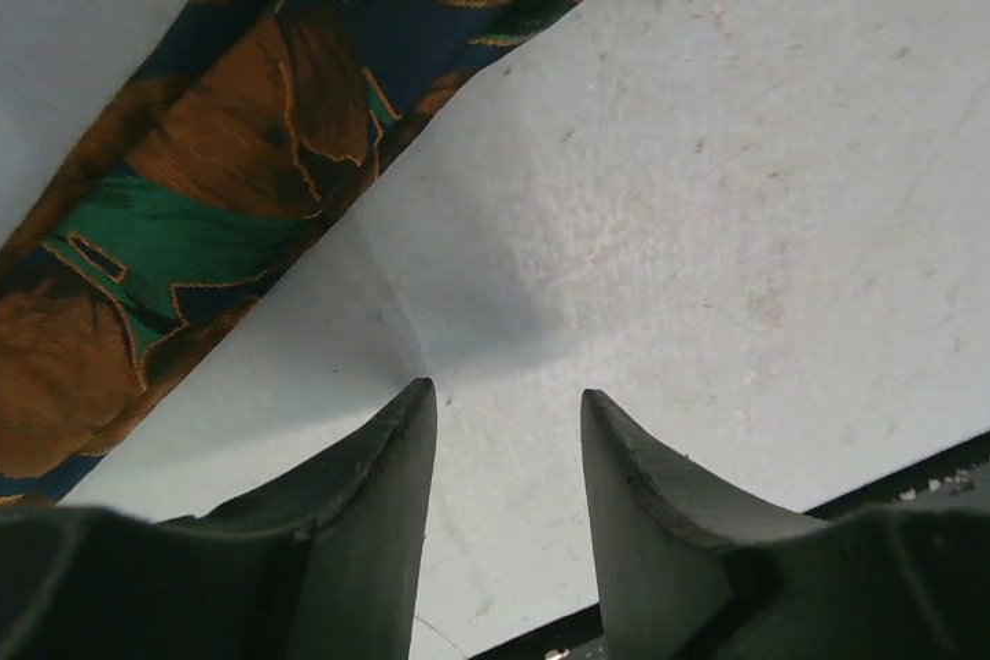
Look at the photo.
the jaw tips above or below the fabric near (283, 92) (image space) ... below
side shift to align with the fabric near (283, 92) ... 0.036 m left
